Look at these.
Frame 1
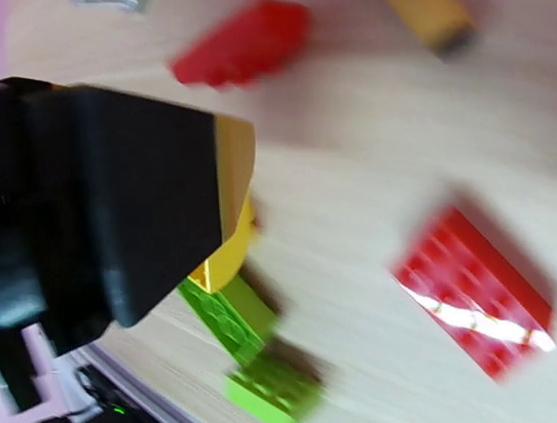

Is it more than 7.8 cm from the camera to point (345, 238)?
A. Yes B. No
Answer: A
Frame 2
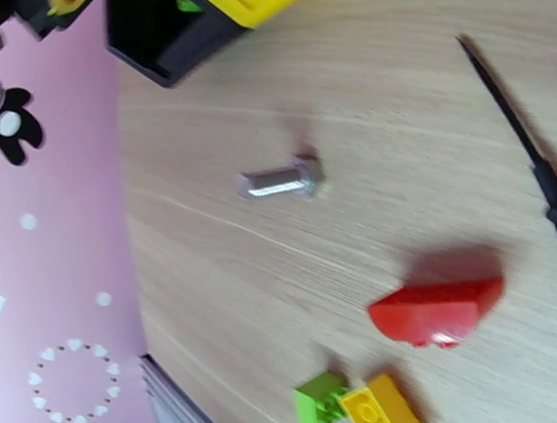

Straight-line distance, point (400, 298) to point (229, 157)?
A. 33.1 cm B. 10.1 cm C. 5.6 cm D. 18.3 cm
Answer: D
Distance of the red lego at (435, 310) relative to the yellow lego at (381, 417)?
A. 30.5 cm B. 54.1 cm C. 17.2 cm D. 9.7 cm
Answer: D
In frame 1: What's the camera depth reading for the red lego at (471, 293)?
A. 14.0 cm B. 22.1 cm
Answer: A
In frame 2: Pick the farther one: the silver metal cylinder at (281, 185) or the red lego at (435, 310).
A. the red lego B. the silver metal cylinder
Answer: B
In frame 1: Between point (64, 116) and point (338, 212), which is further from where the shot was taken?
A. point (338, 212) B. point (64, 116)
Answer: A
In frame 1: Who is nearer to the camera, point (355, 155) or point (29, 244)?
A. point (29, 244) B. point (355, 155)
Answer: A
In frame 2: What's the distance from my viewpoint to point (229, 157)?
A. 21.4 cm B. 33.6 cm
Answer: B
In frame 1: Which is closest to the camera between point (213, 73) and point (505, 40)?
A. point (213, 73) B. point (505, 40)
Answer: B
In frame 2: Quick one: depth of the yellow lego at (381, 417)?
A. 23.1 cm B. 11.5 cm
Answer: A
